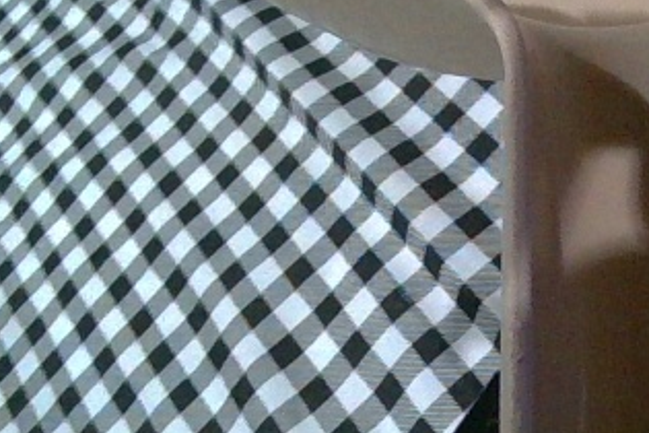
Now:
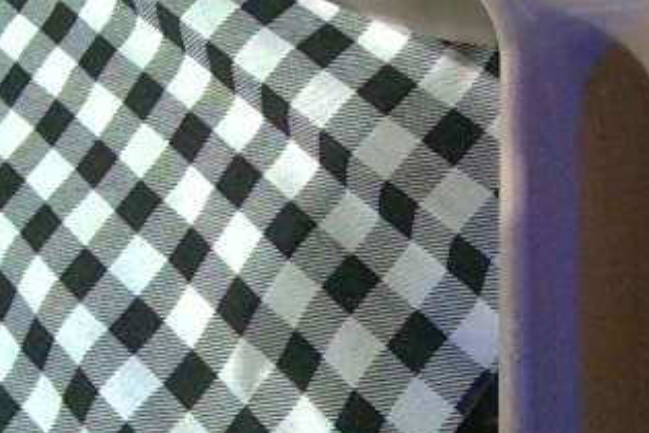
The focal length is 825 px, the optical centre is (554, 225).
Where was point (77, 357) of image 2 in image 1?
[270, 410]
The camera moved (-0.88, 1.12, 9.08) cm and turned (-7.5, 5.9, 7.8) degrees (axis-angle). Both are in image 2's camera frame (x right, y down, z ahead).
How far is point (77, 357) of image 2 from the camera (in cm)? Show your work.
Same point in image 1: (270, 410)
Lens distortion: small
Without the rotation = (270, 410) rotated by (7.5, -5.9, -7.8) degrees = (201, 347)
Shift in x = 201 - 77 = 124 px
Pixels from centre = 201 - 554 = -353 px
Depth = (focal length × move right - pixels from centre × move ahead) / shift = (825 × (-0.88) - (-353) × 9.08) / 124 = (-726 - (-3205.24)) / 124 = 2479.24 / 124 = 20.0 cm
